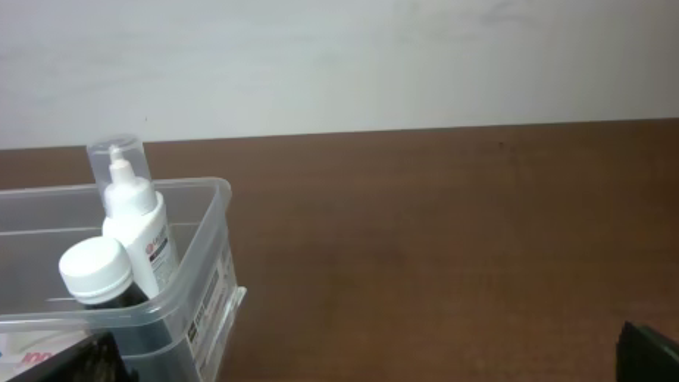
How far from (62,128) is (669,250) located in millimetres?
736

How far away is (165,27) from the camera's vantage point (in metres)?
0.590

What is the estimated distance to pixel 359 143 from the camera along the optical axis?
1.961 ft

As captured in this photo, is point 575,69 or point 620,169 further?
point 575,69

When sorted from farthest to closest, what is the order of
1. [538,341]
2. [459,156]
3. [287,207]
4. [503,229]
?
[459,156]
[287,207]
[503,229]
[538,341]

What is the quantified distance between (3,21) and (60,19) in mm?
79

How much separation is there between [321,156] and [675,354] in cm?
51.0

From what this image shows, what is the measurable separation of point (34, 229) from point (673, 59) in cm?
66.3

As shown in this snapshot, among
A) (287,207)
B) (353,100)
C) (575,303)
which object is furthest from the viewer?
(353,100)

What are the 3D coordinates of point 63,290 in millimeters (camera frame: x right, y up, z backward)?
(-218, -78, -381)

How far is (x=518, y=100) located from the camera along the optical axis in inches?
23.04

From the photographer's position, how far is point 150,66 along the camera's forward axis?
61.8 centimetres

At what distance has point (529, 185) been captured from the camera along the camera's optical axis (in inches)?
18.52

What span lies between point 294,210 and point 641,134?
410 millimetres

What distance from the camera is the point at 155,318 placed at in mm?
227

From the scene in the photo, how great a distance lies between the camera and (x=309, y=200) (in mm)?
487

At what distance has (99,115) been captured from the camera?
0.662 meters

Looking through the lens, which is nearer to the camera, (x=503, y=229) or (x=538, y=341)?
(x=538, y=341)

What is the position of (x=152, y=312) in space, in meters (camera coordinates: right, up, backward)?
(-0.088, -0.057, -0.226)

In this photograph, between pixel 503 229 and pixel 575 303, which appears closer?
pixel 575 303

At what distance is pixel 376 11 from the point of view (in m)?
0.550

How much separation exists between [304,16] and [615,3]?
350mm

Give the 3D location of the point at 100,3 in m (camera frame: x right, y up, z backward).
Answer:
(-0.293, 0.230, -0.583)
